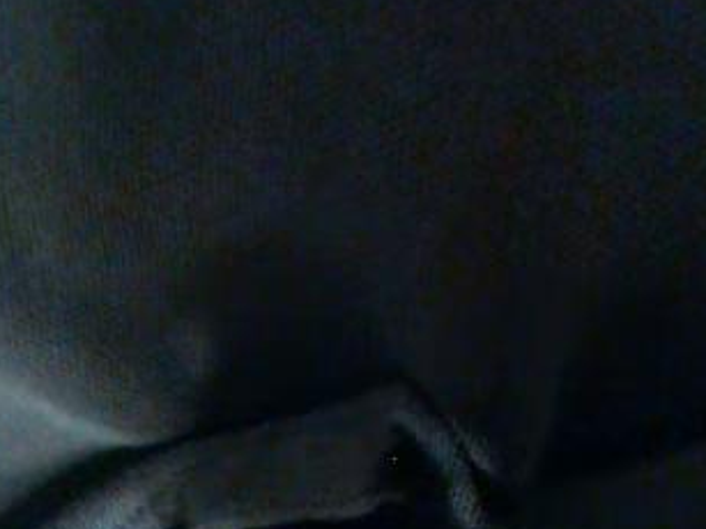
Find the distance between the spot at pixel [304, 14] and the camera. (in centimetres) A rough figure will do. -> The spot at pixel [304, 14] sits about 8 cm away.
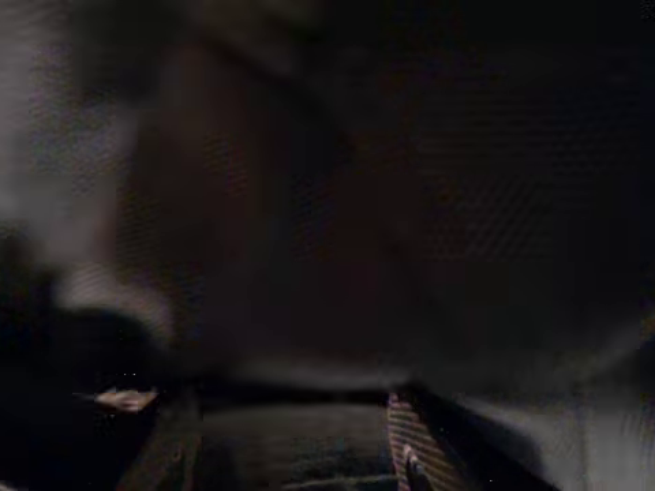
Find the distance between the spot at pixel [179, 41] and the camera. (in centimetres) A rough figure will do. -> The spot at pixel [179, 41] sits about 6 cm away.
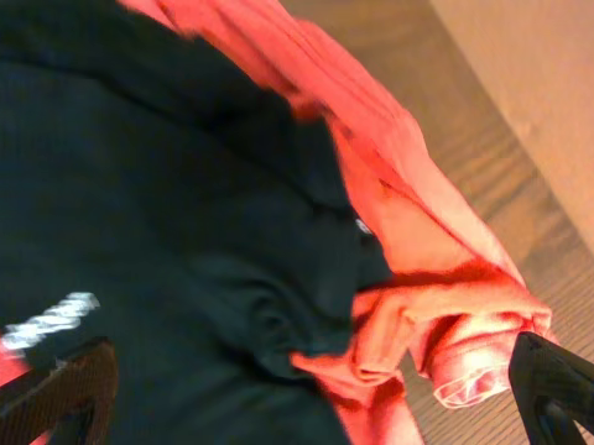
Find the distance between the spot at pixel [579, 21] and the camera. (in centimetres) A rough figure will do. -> The spot at pixel [579, 21] sits about 31 cm away.
